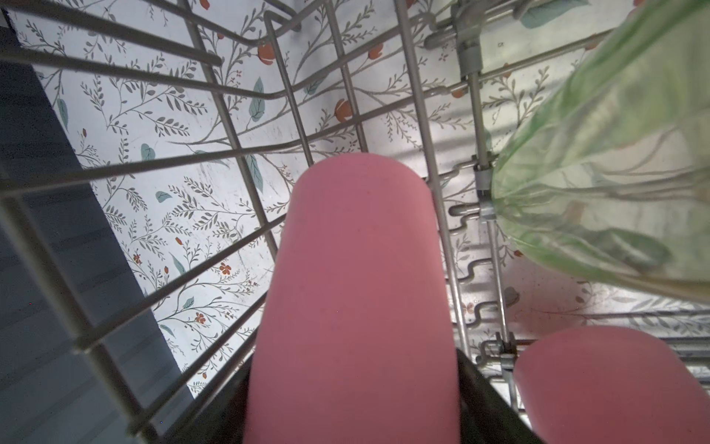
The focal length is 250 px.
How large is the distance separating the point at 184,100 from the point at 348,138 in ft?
0.521

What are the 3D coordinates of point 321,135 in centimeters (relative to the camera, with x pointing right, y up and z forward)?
(-2.7, 6.4, 19.7)

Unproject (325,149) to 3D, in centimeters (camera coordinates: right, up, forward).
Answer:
(-2.4, 5.5, 20.0)

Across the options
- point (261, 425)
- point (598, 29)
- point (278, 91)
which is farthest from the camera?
point (278, 91)

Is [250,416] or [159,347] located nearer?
[250,416]

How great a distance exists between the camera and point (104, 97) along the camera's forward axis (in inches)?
9.91

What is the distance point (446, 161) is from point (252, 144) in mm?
162

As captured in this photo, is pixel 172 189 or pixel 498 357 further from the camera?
pixel 172 189

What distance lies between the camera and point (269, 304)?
0.081 meters

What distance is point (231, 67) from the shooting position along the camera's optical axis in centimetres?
20.3

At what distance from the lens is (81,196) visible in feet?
1.152

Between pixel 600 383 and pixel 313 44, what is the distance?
0.247m

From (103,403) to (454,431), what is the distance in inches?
19.28

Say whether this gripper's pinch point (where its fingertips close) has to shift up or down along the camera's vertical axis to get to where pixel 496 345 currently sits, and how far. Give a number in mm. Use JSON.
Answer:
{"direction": "down", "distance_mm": 29}

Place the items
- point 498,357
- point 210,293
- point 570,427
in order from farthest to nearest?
point 210,293 > point 498,357 > point 570,427

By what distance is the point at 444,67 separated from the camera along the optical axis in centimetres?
16.0

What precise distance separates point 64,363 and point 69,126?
0.271m

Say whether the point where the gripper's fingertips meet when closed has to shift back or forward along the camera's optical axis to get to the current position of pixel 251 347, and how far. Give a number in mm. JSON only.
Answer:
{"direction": "forward", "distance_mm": 57}

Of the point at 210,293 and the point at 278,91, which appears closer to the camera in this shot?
the point at 278,91

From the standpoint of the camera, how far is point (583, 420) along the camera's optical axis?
0.365 ft

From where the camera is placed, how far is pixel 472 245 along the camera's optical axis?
188 mm

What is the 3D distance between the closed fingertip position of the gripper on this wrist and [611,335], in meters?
0.137

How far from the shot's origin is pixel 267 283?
260 millimetres

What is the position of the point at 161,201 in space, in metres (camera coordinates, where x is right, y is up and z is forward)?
(-0.212, 0.021, 0.271)

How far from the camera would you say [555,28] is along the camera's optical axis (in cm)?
14.0

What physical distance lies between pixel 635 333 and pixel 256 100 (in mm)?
280

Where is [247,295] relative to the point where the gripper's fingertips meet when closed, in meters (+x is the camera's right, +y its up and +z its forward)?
(-0.118, -0.024, 0.180)
